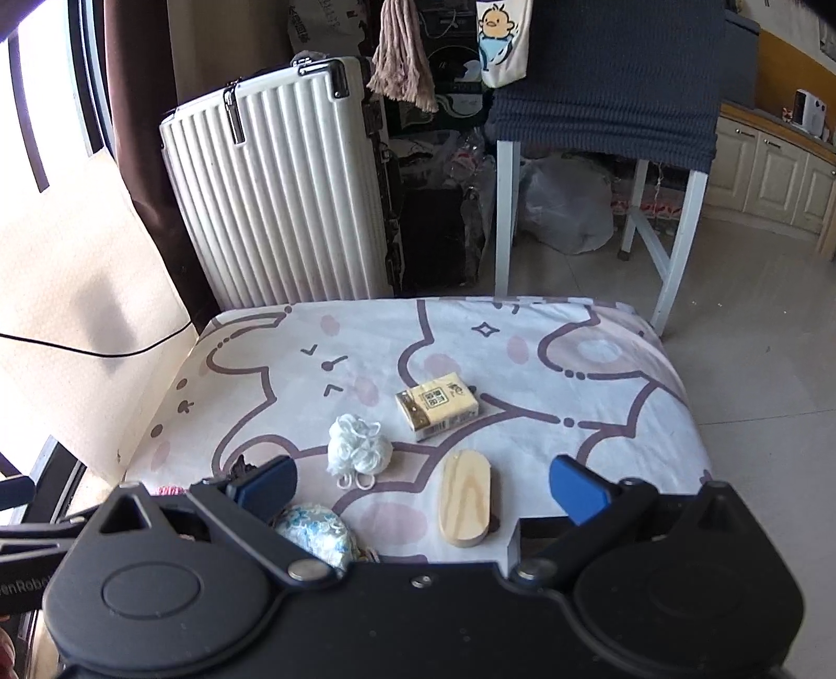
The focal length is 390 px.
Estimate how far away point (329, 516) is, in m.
0.33
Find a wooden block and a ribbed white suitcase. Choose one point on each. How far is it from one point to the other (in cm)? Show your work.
Wooden block: pixel (465, 479), depth ≈ 34.8 cm
Ribbed white suitcase: pixel (274, 161), depth ≈ 48.1 cm
Offset across the image ≈ 47.5 cm
Depth offset = 48.1 − 34.8 = 13.3 cm
Straight-line distance = √(offset across the image² + depth offset²) = √(47.5² + 13.3²) = 49.3 cm
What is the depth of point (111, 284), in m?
0.40
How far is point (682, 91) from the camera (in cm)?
37.6
